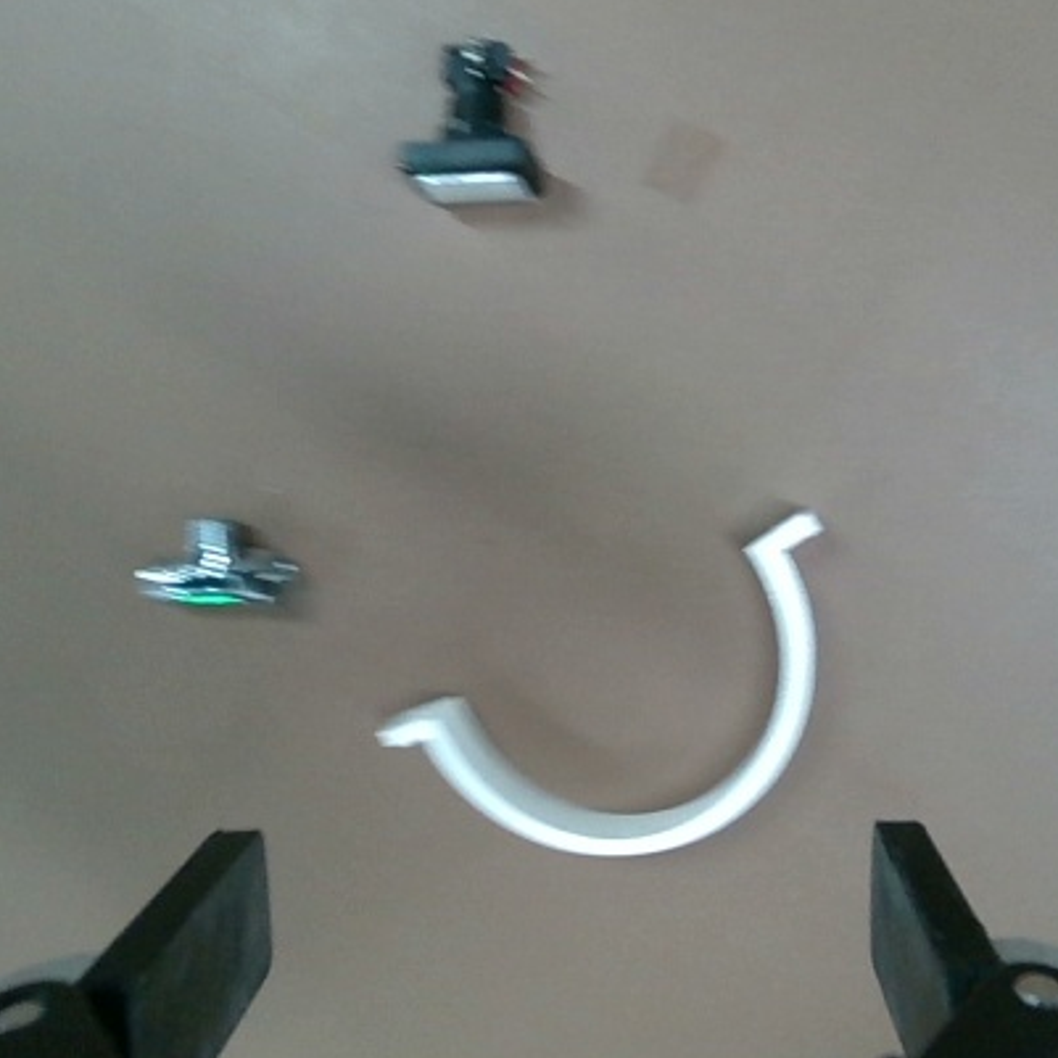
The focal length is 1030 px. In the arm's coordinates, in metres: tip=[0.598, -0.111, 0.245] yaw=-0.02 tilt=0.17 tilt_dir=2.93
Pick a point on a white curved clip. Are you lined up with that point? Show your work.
White curved clip: pixel (447, 729)
Where the gripper would land: (717, 581)
Gap right in the image ≈ -0.110 m
Gap up in the image ≈ -0.060 m
Image right, in the arm's axes = (cos(yaw), sin(yaw)) = (cos(-0.02), sin(-0.02)) = (1.000, -0.020)
Image up, in the arm's axes = (-sin(yaw), cos(yaw)) = (0.020, 1.000)
Move = gap right * image right + gap up * image up = -0.110 * (1.000, -0.020) + (-0.060) * (0.020, 1.000) = (-0.111, -0.058) m
Goal = tip + move = (0.598, -0.111) + (-0.111, -0.058) = (0.487, -0.169) m
Length of the move = sqrt((-0.111)^2 + (-0.058)^2) = 0.125 m
Lined up (within 0.02 m)? 0.125 >= 0.02, so no
